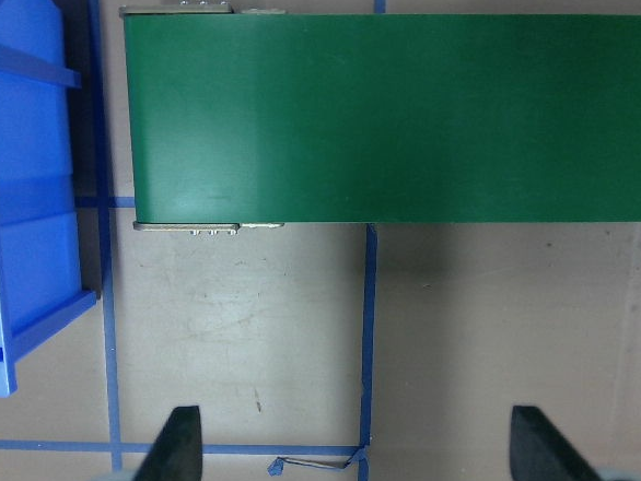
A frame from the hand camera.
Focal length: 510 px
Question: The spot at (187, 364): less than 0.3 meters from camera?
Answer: no

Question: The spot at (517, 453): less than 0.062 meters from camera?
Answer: no

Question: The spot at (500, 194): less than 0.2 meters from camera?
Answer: no

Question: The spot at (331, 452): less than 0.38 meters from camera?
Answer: no

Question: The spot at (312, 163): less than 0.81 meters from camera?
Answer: yes

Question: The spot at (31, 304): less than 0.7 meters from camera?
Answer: yes

